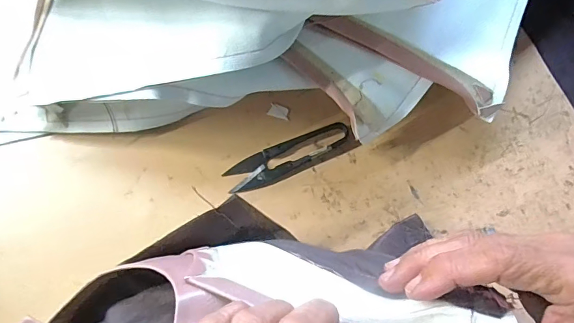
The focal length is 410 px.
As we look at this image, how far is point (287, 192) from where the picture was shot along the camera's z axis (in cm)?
30.7

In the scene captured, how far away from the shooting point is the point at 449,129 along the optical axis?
1.059 feet

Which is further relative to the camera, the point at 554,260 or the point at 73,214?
the point at 73,214

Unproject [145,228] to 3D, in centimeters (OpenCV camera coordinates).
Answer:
(-10.4, 4.9, 29.9)

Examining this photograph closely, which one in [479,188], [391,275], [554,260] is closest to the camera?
[554,260]

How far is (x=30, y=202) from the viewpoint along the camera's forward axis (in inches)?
12.12

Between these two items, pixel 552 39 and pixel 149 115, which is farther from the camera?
pixel 552 39

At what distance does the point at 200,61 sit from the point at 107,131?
0.108 metres

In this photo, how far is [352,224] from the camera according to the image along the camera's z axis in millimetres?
303

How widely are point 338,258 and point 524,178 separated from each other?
0.579 feet

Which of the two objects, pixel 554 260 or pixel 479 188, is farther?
pixel 479 188

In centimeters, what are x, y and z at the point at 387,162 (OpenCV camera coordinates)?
(7.7, 0.1, 31.5)

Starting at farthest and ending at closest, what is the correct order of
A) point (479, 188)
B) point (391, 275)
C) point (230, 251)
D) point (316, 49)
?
point (479, 188)
point (316, 49)
point (230, 251)
point (391, 275)

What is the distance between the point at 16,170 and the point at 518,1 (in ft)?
1.321

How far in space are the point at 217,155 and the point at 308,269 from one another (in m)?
0.126

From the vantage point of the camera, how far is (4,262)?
0.965 feet

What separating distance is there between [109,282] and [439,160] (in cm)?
25.1

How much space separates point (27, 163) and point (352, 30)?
26.8cm

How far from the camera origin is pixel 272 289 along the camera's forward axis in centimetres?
21.6

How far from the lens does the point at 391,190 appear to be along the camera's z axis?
30.9cm

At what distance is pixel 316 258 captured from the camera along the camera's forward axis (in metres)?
0.236

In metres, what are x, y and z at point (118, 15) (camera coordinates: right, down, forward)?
(-0.116, -0.101, 0.278)

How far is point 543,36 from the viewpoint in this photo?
1.110 ft
